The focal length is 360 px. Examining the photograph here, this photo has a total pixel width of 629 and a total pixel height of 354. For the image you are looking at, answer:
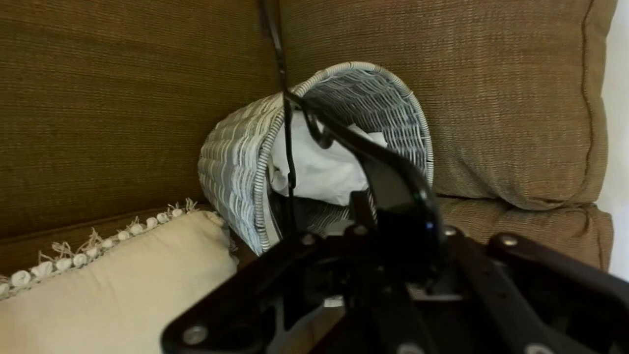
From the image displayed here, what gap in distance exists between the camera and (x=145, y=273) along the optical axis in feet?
1.417

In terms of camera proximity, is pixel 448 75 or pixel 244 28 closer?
pixel 448 75

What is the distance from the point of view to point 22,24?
0.426 metres

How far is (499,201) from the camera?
545 mm

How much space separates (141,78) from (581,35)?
0.586 meters

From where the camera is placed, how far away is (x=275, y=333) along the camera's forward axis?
101 mm

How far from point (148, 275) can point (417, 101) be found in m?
0.395

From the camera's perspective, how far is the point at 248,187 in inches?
14.08

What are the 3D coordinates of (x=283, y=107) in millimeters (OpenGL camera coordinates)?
(-34, 71, -362)

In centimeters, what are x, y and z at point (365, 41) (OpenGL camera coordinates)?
(7.2, 20.3, -53.5)

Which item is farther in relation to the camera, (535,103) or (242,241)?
(242,241)

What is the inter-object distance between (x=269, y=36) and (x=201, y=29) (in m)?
0.122

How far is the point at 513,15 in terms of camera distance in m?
0.441

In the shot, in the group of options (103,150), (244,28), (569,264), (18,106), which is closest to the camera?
(569,264)

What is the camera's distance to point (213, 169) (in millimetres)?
482

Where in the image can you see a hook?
[398, 182]

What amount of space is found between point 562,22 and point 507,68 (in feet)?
0.273

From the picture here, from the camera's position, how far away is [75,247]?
0.452 m
